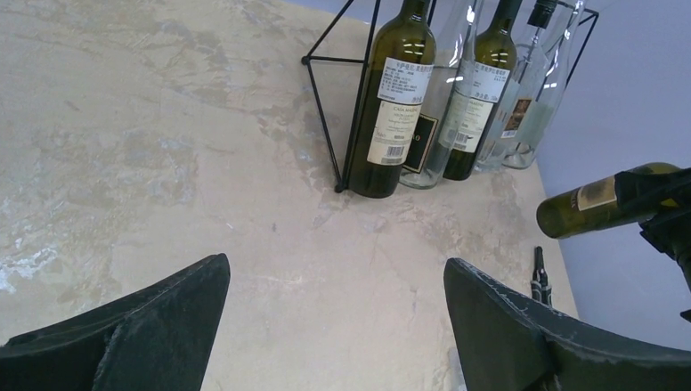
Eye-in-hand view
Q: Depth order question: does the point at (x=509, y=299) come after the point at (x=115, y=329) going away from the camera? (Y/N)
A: Y.
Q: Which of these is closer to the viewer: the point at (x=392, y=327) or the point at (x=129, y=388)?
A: The point at (x=129, y=388).
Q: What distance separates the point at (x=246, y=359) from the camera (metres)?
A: About 0.411 m.
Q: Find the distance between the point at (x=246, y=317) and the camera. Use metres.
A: About 0.422 m.
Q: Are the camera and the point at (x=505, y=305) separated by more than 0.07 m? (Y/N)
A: Y.
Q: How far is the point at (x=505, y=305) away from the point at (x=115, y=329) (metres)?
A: About 0.088 m.
